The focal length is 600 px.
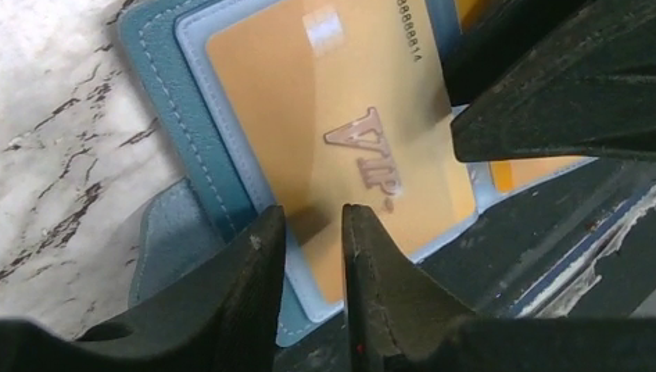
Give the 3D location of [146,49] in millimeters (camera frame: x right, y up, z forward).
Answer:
(-37, 28, 120)

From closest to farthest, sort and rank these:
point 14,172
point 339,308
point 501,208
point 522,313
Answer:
1. point 14,172
2. point 339,308
3. point 501,208
4. point 522,313

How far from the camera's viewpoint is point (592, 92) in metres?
0.129

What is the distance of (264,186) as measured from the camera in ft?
0.475

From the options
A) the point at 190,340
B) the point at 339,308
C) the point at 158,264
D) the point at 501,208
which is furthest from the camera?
the point at 501,208

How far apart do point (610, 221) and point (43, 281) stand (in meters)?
0.206

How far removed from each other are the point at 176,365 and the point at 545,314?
0.702 feet

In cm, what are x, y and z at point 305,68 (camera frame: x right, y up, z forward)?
(-0.5, 2.7, 13.8)

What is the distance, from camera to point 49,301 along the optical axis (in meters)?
0.139

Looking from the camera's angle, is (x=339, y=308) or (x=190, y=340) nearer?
(x=190, y=340)

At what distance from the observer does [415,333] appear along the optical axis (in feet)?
0.241

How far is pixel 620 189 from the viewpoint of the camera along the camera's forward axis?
0.238m

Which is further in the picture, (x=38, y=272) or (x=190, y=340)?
(x=38, y=272)

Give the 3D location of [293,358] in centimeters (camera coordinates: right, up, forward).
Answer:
(-1.0, -5.1, 18.4)

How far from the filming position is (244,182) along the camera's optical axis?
142mm

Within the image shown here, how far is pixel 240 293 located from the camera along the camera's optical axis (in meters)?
0.092

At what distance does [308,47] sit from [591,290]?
17.6 cm

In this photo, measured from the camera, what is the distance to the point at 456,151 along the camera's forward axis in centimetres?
14.5

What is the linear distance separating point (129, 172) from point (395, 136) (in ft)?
0.220

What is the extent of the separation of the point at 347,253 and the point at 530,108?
0.054m

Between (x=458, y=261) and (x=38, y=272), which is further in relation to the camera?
(x=458, y=261)

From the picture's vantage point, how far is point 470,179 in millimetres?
179

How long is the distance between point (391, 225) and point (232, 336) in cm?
9.4
